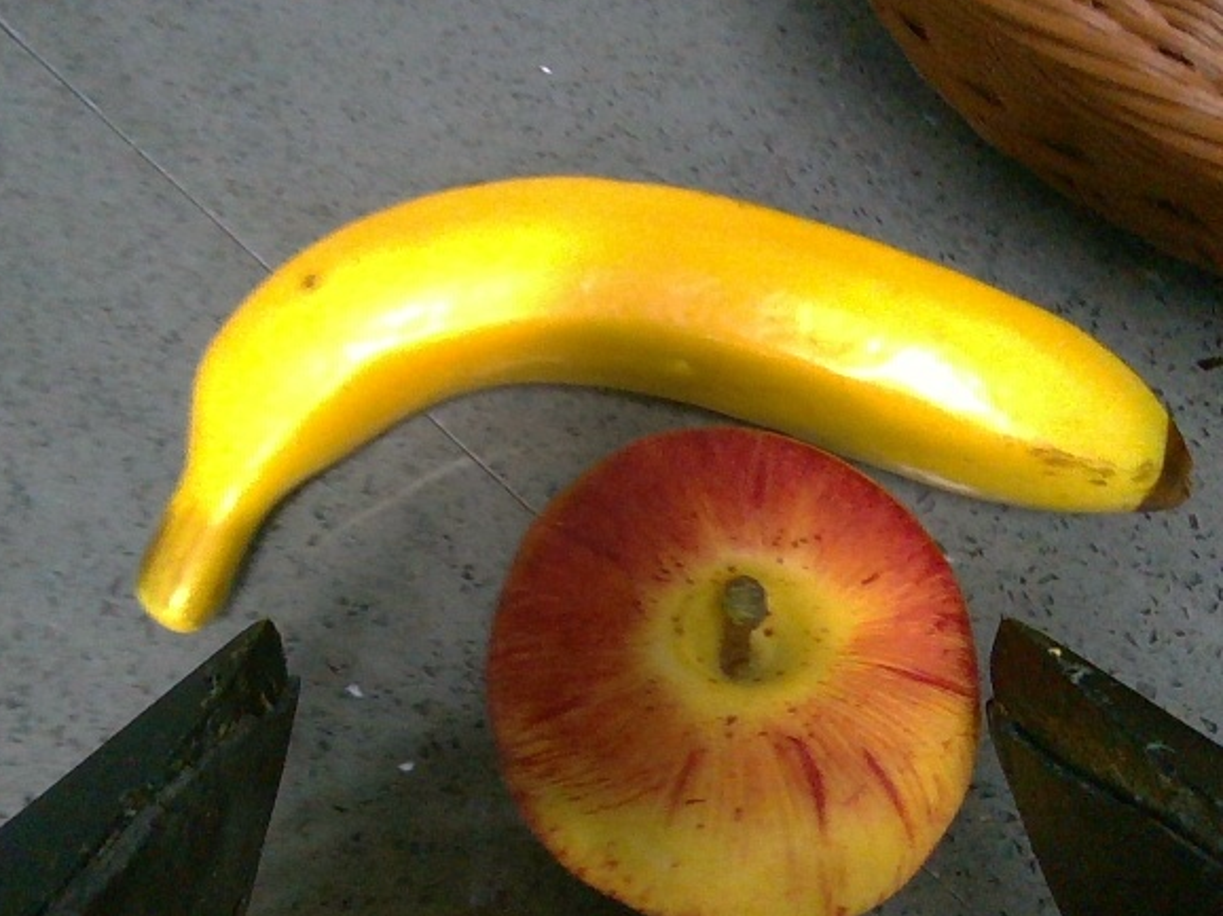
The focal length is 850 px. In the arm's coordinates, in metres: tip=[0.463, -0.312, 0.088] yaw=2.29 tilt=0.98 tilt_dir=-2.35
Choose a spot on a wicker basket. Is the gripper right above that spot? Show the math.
Wicker basket: at (1075, 47)
Going straight down, the gripper lands at: (620, 640)
Offset right in the image ≈ 0.075 m
Offset up in the image ≈ 0.094 m
Image right, in the arm's axes = (cos(yaw), sin(yaw)) = (cos(2.29), sin(2.29)) = (-0.659, 0.752)
Image up, in the arm's axes = (-sin(yaw), cos(yaw)) = (-0.752, -0.659)
Move = offset right * image right + offset up * image up = 0.075 * (-0.659, 0.752) + 0.094 * (-0.752, -0.659) = (-0.120, -0.006) m
Target = tip + move = (0.463, -0.312) + (-0.120, -0.006) = (0.343, -0.318) m
Distance to move = sqrt((-0.120)^2 + (-0.006)^2) = 0.120 m
Lined up (within 0.02 m)? 0.120 >= 0.02, so no
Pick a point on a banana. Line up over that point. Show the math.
Banana: at (807, 328)
Going straight down, the gripper lands at: (620, 640)
Offset right in the image ≈ 0.034 m
Offset up in the image ≈ 0.060 m
Image right, in the arm's axes = (cos(yaw), sin(yaw)) = (cos(2.29), sin(2.29)) = (-0.659, 0.752)
Image up, in the arm's axes = (-sin(yaw), cos(yaw)) = (-0.752, -0.659)
Move = offset right * image right + offset up * image up = 0.034 * (-0.659, 0.752) + 0.060 * (-0.752, -0.659) = (-0.068, -0.014) m
Target = tip + move = (0.463, -0.312) + (-0.068, -0.014) = (0.395, -0.326) m
Distance to move = sqrt((-0.068)^2 + (-0.014)^2) = 0.069 m
Lined up before moving (within 0.02 m)? 0.069 >= 0.02, so no
